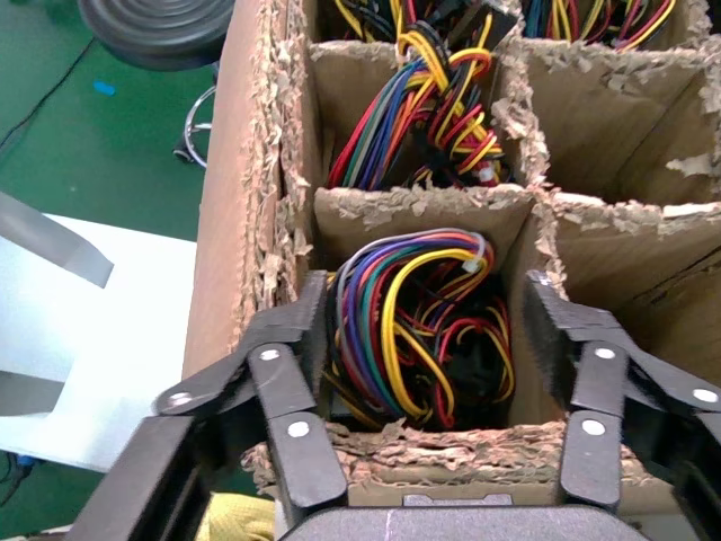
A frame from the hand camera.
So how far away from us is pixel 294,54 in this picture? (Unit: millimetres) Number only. 190
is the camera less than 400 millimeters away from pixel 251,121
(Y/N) Y
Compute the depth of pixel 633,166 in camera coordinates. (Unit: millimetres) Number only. 240
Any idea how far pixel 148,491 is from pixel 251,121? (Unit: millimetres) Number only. 128
